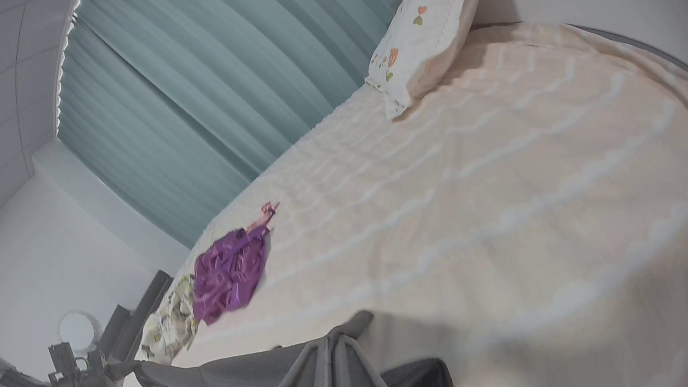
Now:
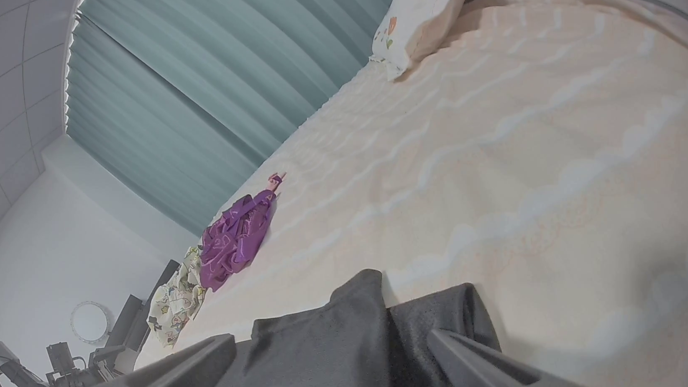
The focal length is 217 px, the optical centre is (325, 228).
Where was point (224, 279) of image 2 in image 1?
[218, 315]
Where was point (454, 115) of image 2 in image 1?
[458, 187]
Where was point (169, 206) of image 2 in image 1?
[158, 215]
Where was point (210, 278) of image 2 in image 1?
[204, 314]
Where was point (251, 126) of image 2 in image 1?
[244, 140]
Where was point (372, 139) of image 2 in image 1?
[371, 192]
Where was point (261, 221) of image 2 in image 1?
[255, 259]
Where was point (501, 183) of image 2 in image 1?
[498, 290]
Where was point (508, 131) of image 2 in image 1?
[512, 224]
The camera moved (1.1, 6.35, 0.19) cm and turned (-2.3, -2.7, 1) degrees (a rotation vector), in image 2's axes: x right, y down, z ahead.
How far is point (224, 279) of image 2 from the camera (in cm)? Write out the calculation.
Match in image 1: (218, 315)
Lens distortion: too large to triangulate
Depth by eye: about 43.0 cm
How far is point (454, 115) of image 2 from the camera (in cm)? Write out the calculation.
Match in image 1: (458, 187)
Lens distortion: too large to triangulate
Depth by eye: about 18.5 cm
